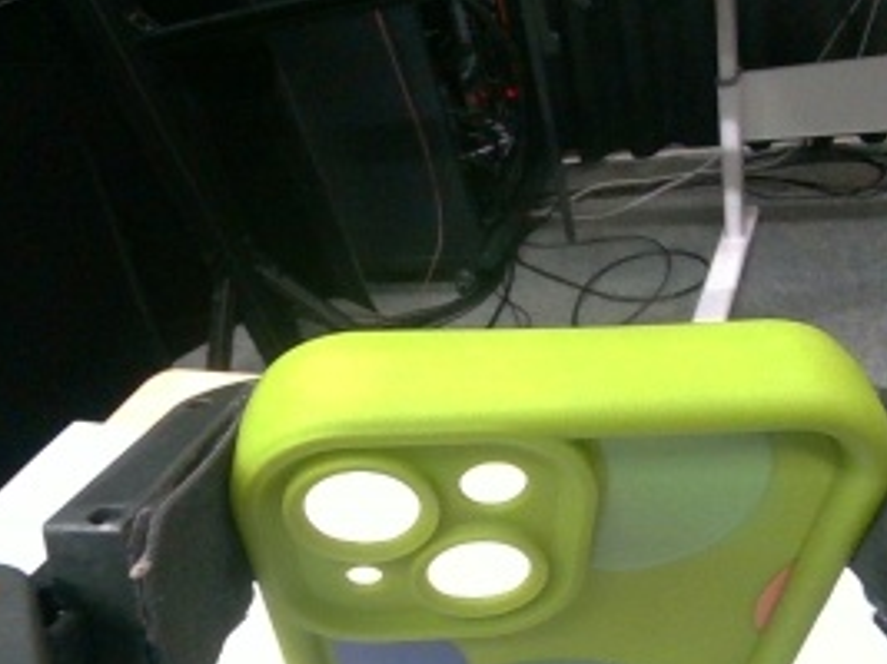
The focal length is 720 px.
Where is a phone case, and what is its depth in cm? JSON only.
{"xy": [553, 509], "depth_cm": 7.9}
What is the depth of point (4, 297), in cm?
118.2
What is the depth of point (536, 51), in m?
1.423
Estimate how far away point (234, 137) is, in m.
1.439
